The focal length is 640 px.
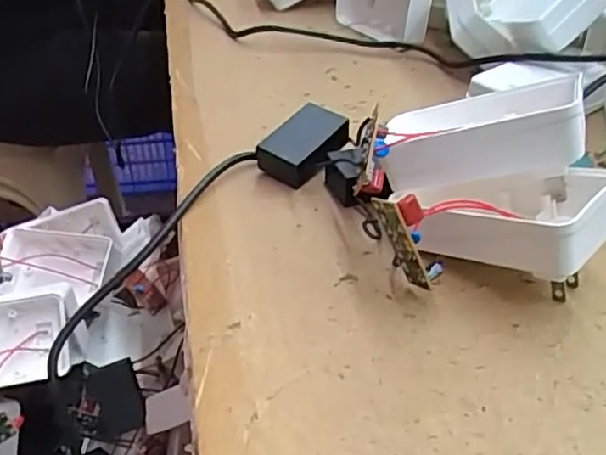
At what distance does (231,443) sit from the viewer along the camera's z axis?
221 millimetres

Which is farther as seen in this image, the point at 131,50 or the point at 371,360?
the point at 131,50

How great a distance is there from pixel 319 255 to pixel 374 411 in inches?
3.53

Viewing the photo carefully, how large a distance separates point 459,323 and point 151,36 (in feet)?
2.271

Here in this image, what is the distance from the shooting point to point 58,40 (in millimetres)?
835

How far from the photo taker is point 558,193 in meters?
0.287

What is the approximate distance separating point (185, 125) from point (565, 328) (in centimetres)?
25.9

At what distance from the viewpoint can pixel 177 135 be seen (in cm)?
39.5

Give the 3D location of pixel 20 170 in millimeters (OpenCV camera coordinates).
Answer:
(-447, -91, 1015)

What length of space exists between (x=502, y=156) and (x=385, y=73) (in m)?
0.233

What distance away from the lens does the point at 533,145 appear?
0.265 m

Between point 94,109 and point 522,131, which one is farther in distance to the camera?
point 94,109

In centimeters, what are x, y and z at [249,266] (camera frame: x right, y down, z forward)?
(-2.4, 1.8, 29.5)

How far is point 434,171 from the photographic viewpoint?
28.5 centimetres

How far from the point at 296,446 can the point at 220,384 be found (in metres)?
0.040

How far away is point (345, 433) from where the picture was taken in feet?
0.735

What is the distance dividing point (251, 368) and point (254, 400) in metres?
0.015

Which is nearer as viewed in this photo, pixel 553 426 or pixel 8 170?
pixel 553 426

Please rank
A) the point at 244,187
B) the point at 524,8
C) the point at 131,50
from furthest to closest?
the point at 131,50, the point at 524,8, the point at 244,187

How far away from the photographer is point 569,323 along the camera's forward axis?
0.878 feet

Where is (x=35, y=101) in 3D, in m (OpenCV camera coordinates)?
(-0.375, -0.177, 0.899)

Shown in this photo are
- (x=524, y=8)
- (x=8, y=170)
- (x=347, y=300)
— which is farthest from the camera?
(x=8, y=170)

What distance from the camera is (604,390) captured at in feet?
0.790
